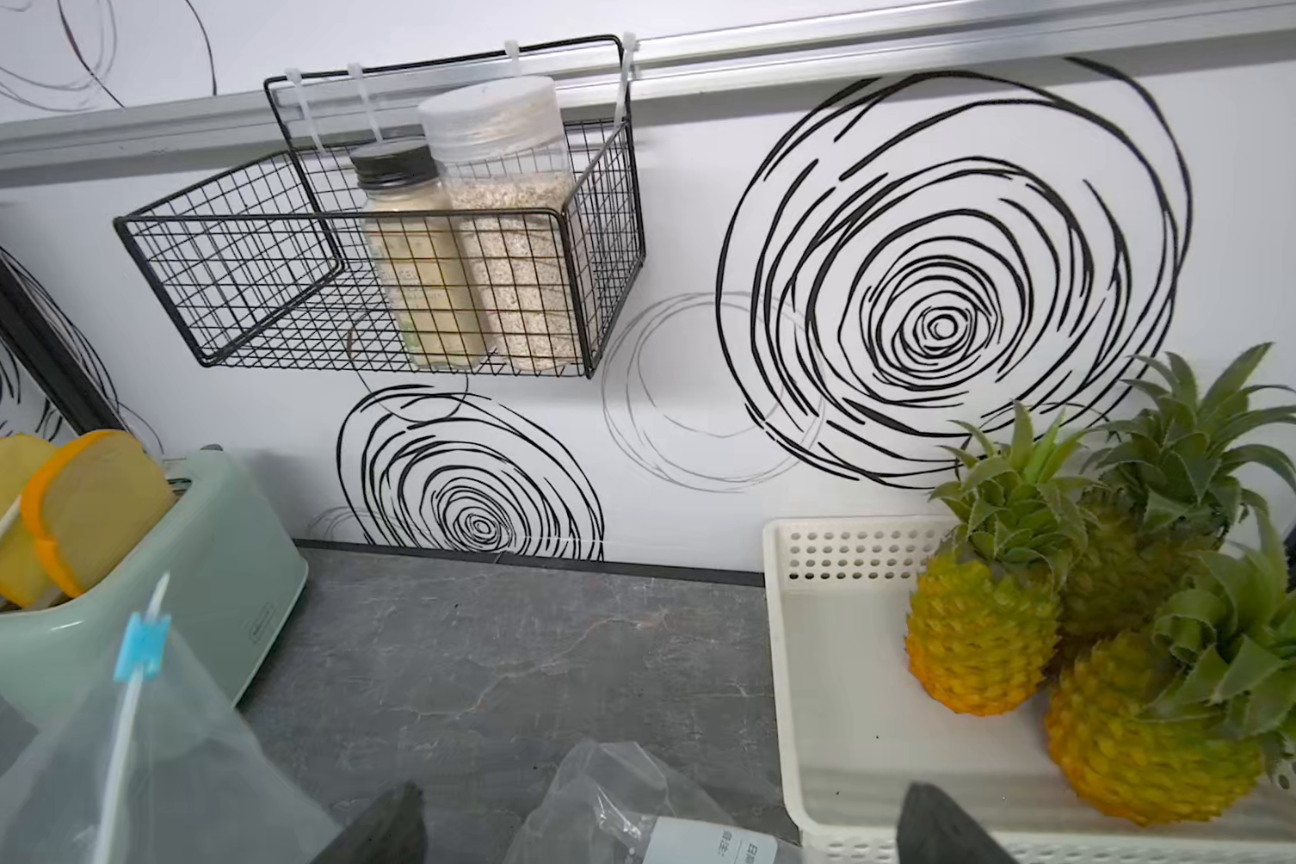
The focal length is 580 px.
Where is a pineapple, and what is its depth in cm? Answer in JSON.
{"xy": [985, 592], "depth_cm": 39.0}
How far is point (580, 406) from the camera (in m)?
0.554
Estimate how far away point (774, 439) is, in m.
0.530
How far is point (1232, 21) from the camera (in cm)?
30.0
